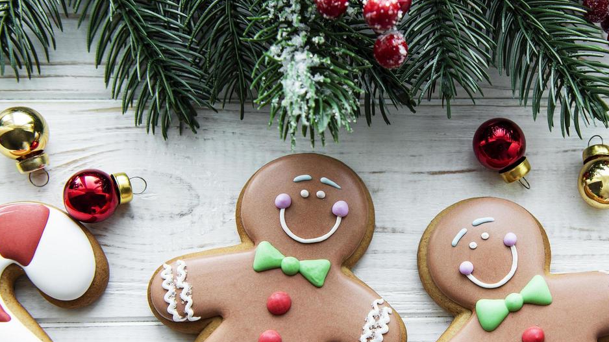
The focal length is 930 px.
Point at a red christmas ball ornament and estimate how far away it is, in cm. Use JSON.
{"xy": [96, 195], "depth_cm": 33.6}
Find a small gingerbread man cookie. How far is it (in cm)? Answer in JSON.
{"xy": [275, 328], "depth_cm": 33.5}
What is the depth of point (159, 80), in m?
0.335
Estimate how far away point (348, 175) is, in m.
0.346
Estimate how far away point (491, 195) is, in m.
0.356
